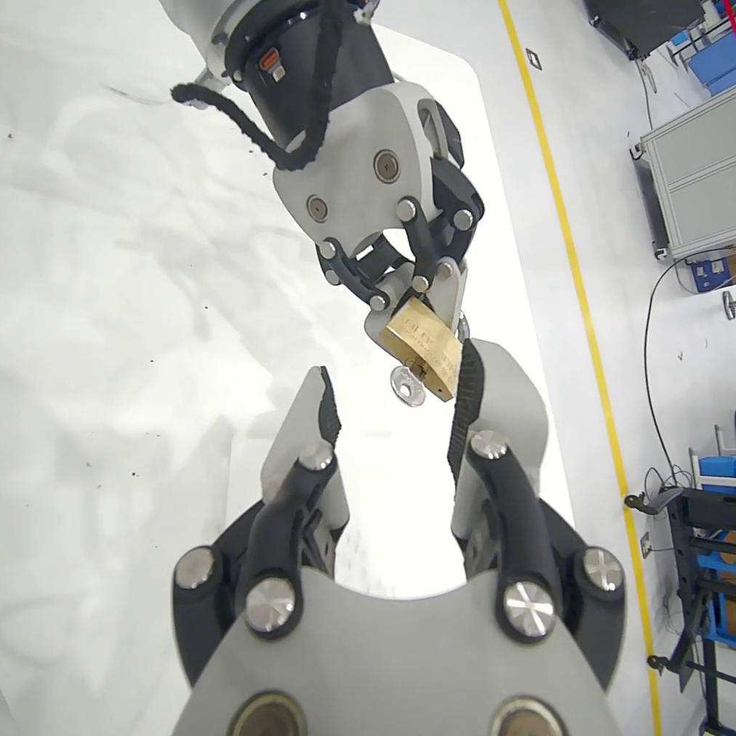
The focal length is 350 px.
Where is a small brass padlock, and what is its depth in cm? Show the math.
Pixel: (423, 343)
Opposite edges: (411, 369), (449, 328)
Span in pixels = sqrt((449 - 411)^2 + (369 - 328)^2) = 56 px
Real span ≈ 2.7 cm
Depth = focal length * real span / span in pixels = 350 * 2.7 / 56 = 16.9 cm
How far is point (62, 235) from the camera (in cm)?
23.7
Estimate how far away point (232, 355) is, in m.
0.29
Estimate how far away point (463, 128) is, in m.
0.47
